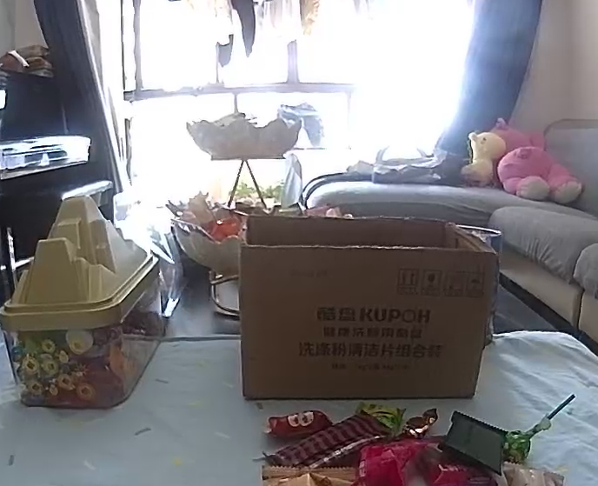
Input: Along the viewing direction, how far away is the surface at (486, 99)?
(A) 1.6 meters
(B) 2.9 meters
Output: (B) 2.9 meters
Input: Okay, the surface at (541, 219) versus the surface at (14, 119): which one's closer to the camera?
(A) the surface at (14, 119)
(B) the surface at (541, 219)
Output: (B) the surface at (541, 219)
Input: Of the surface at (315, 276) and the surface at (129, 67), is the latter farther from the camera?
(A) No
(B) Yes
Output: (B) Yes
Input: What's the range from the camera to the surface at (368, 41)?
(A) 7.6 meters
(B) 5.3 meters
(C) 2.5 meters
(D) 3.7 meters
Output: (D) 3.7 meters
